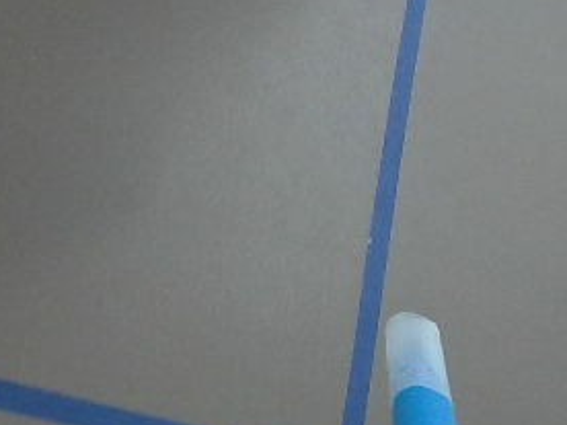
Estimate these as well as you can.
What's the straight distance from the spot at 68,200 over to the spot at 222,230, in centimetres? around 6.0 centimetres
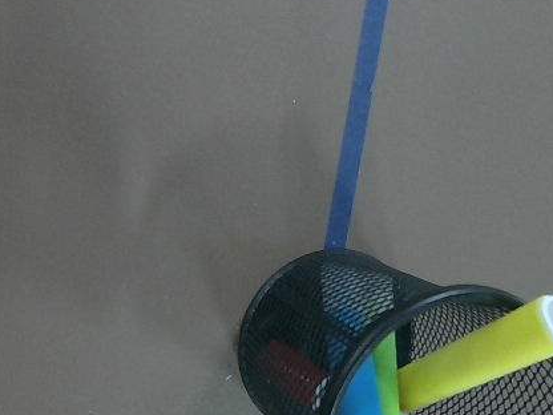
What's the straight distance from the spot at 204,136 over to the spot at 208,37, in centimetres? around 3.7 centimetres
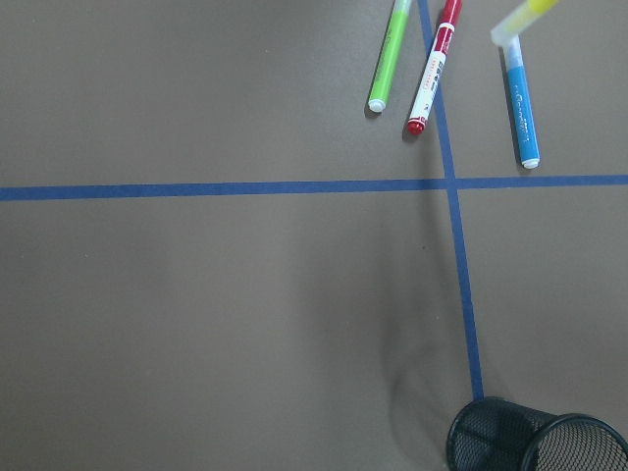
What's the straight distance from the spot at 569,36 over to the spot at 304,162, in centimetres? around 31.7 centimetres
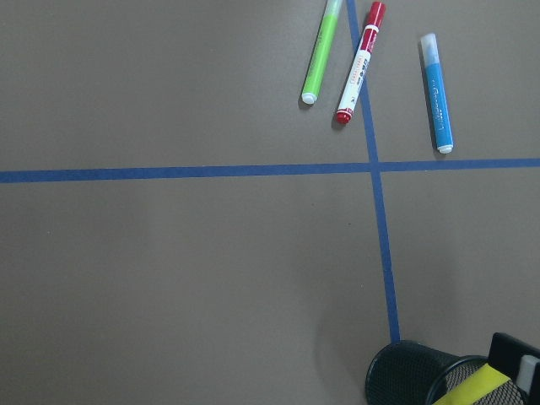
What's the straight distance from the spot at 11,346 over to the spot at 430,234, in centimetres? around 38.8 centimetres
